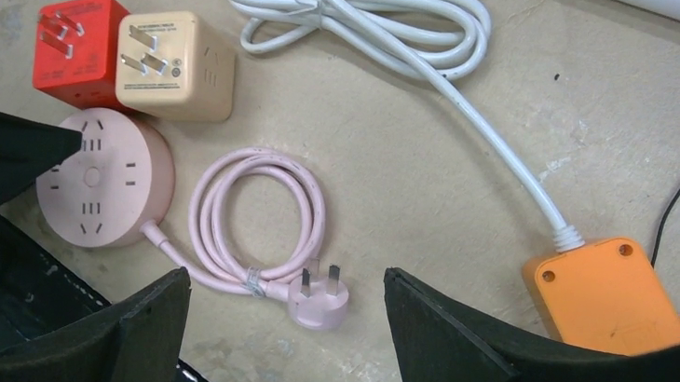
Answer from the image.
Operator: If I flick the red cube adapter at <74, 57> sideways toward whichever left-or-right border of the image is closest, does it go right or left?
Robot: left
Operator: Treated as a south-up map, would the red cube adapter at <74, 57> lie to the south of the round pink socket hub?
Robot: yes
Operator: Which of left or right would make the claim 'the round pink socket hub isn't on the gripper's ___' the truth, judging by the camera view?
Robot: right
